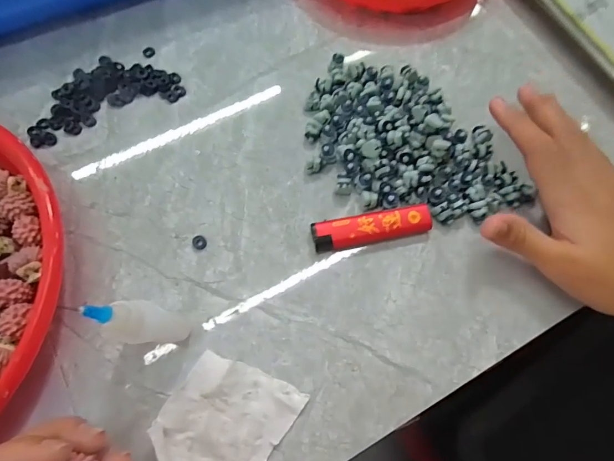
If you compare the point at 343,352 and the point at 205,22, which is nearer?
the point at 343,352

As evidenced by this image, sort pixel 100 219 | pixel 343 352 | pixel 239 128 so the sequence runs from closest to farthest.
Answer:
pixel 343 352 < pixel 100 219 < pixel 239 128

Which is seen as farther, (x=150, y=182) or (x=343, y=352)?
(x=150, y=182)

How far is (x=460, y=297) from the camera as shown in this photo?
23.2 centimetres

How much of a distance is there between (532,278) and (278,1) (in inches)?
11.54

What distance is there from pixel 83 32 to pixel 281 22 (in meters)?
0.158

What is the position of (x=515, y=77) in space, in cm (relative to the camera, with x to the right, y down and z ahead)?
(16.5, -12.1, 28.8)

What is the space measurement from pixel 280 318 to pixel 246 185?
0.307 ft

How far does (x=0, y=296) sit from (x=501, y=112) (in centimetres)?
32.1

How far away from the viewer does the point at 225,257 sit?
23.5cm

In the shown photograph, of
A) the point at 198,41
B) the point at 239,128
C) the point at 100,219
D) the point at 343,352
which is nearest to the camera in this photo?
the point at 343,352

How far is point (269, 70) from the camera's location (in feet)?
0.932

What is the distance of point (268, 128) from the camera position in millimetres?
267

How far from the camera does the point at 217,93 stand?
0.906ft

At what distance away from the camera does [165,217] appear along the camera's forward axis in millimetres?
243

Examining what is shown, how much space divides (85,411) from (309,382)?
0.423ft

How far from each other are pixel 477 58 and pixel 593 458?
1.178ft

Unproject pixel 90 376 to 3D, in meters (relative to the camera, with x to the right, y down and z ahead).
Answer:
(-0.127, 0.085, 0.212)

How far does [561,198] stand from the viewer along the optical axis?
217 mm

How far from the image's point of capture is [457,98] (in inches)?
11.00

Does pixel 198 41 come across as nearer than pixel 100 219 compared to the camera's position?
No

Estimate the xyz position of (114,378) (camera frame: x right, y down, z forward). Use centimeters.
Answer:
(-11.2, 8.6, 21.2)

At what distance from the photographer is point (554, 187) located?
220mm
